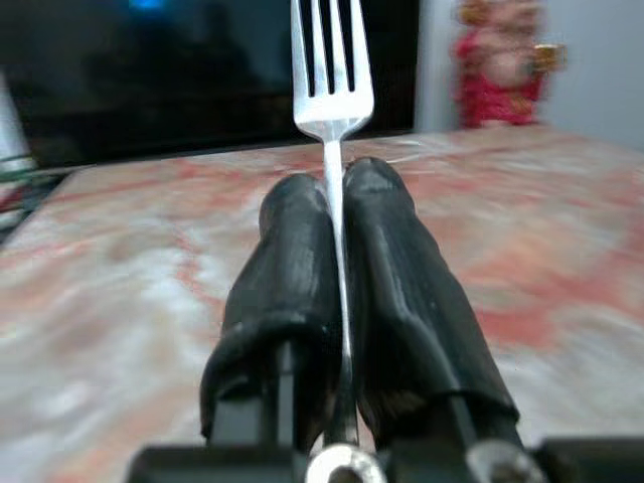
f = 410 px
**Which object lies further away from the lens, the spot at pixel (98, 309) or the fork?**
spot at pixel (98, 309)

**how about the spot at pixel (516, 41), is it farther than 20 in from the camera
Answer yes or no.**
Yes

